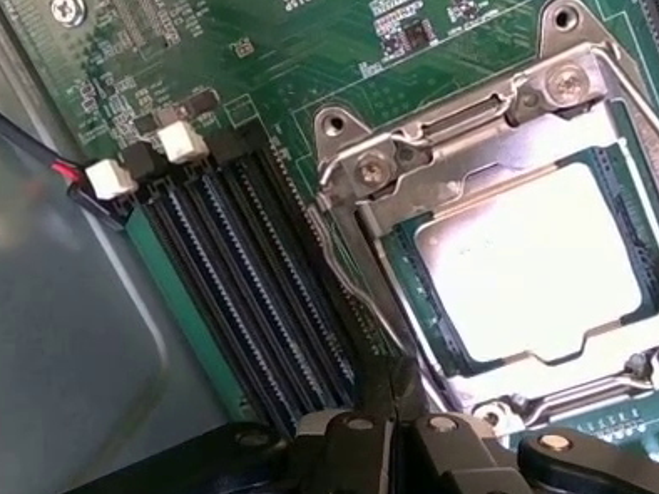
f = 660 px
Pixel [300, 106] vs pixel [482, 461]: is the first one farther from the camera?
Yes

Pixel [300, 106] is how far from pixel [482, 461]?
91 mm

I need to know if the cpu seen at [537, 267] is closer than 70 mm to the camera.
No

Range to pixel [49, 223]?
155 mm

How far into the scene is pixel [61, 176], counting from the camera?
162 mm

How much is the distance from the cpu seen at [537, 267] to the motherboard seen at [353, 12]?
72 mm

